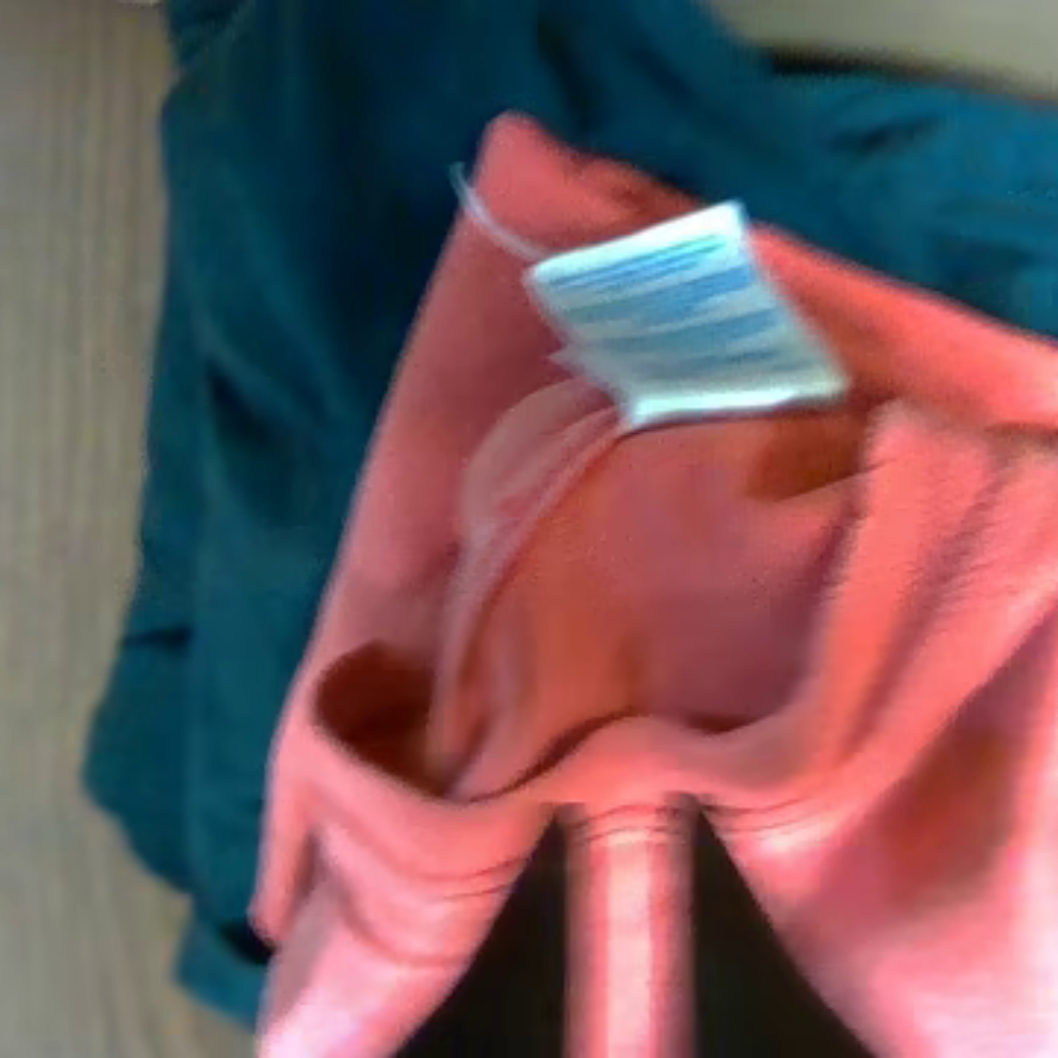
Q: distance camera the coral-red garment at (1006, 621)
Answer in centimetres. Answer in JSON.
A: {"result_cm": 12.6}
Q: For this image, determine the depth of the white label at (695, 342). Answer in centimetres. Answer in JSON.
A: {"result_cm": 14.5}
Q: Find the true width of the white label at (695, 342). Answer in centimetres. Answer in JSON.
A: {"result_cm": 3.4}
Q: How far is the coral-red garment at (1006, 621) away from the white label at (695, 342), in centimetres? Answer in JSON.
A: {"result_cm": 6.0}
